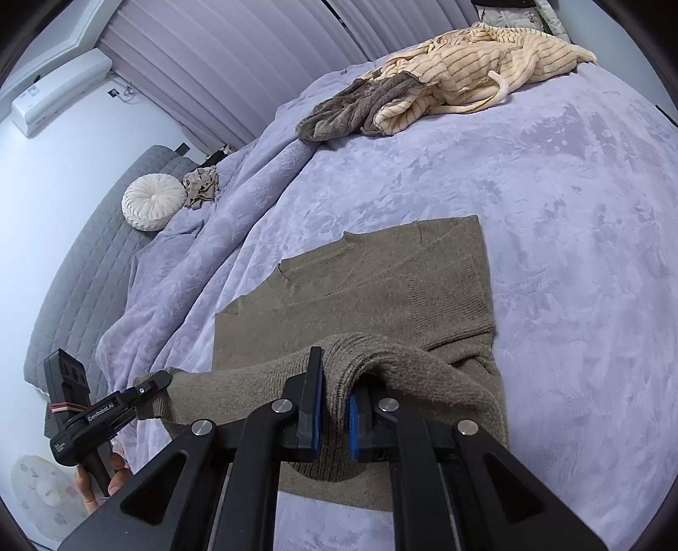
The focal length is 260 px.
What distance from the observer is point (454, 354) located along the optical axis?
199 millimetres

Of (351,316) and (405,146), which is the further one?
(405,146)

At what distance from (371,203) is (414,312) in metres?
0.203

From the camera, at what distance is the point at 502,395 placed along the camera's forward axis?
0.162m

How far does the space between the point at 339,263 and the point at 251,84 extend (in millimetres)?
1753

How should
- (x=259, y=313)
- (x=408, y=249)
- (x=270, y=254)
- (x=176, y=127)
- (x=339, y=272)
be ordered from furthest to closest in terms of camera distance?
(x=176, y=127), (x=270, y=254), (x=259, y=313), (x=339, y=272), (x=408, y=249)

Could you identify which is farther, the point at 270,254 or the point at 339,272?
the point at 270,254

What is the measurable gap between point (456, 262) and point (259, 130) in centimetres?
196.5

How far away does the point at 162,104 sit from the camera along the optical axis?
4.589ft

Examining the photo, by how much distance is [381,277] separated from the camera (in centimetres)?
30.3

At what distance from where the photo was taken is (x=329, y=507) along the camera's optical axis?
0.629ft

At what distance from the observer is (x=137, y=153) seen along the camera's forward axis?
51.33 inches

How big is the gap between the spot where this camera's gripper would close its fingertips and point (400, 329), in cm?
14.1

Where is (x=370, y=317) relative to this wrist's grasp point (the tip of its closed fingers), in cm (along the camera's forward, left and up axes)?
(15.5, -4.2, 0.6)

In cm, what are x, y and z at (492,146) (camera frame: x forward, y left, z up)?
(27.9, -23.0, 20.5)

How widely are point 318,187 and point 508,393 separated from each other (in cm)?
47.2

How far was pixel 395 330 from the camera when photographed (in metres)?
0.257

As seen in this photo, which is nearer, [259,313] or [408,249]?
[408,249]

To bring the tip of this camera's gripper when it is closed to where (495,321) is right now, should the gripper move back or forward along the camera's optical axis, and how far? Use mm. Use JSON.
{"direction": "forward", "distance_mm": 75}

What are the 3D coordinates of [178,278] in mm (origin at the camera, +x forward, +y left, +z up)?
(566, 378, 27)

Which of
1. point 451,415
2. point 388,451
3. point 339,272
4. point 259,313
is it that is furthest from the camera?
point 259,313

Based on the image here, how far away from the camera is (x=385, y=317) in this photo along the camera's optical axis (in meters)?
0.272

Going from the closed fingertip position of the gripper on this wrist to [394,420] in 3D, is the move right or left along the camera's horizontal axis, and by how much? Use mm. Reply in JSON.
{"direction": "right", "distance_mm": 18}

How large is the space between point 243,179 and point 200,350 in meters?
0.496

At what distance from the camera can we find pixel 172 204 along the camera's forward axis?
1094 millimetres

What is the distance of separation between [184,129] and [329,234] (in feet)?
7.208

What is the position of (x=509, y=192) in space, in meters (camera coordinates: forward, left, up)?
(0.245, -0.213, 0.117)
